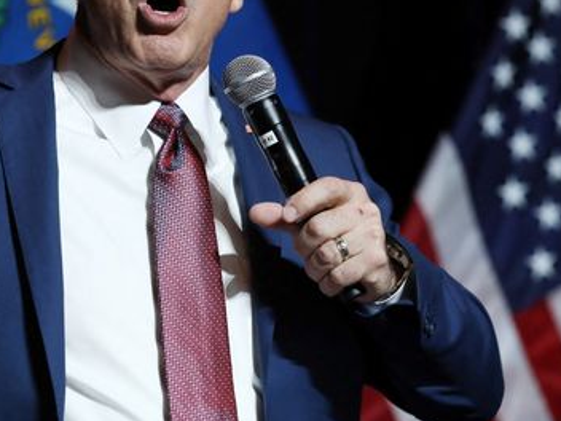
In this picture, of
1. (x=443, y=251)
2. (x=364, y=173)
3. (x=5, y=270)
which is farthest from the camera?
(x=443, y=251)

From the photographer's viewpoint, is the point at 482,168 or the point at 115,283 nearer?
the point at 115,283

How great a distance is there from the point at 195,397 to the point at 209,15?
0.68m

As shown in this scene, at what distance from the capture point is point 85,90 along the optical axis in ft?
13.5

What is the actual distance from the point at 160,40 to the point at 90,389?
23.5 inches

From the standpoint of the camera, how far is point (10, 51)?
6.84m

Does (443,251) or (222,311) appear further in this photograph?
(443,251)

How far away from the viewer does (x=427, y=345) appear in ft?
11.9

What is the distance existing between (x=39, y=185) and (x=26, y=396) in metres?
0.33

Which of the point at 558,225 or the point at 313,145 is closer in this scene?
the point at 313,145

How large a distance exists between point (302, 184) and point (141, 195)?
577 millimetres

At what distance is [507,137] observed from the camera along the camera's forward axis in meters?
7.47

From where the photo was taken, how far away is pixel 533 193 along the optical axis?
743 cm

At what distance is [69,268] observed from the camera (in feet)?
12.2

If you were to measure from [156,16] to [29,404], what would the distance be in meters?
0.72

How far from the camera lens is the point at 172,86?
416 cm

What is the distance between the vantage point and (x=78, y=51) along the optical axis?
417 cm

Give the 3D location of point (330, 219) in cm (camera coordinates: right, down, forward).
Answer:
(5, 1, 326)

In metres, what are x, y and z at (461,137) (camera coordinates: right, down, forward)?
(0.41, -0.17, 7.46)

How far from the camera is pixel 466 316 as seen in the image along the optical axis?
3.73 m

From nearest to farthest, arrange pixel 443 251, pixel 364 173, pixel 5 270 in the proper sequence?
pixel 5 270 < pixel 364 173 < pixel 443 251

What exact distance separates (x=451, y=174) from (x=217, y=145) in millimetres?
3286

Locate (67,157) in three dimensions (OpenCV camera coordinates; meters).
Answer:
(-0.26, -0.06, 3.96)
